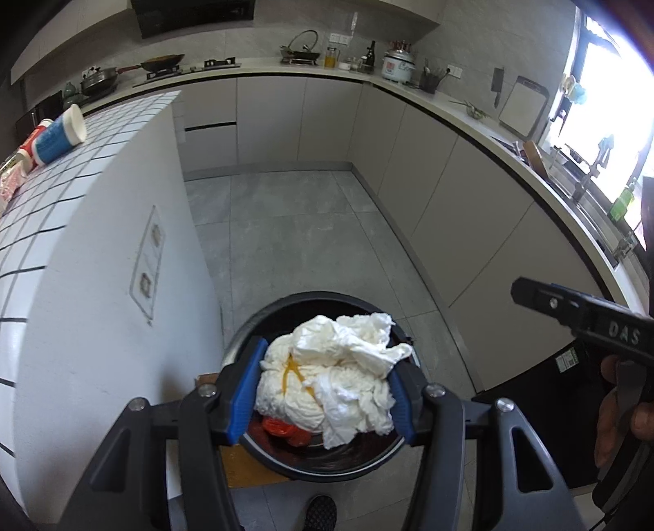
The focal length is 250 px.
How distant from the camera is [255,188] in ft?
5.190

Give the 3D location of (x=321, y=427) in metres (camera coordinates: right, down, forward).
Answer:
(0.001, 0.061, 0.090)

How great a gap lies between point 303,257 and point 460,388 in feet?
3.298

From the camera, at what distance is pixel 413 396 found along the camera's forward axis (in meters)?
0.076

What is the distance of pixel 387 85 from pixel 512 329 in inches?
55.78

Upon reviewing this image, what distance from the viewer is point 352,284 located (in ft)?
3.955

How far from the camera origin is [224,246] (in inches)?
48.78

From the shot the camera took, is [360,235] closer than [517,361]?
No

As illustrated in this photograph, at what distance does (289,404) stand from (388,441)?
22.4cm

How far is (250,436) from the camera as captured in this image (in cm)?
21.6

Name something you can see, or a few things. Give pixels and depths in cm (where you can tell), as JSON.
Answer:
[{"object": "red cup", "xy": [30, 140]}, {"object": "bin", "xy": [355, 466], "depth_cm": 20.9}, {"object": "blue paper cup", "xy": [57, 134]}]

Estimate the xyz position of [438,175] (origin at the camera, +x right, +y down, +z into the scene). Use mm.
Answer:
(541, -471, 974)

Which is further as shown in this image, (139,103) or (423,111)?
(423,111)

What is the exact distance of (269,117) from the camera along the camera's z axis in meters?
1.358

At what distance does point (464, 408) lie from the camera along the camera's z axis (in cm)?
6.7

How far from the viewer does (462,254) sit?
36.83 inches

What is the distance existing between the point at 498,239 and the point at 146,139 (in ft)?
3.362

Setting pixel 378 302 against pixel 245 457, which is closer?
pixel 245 457
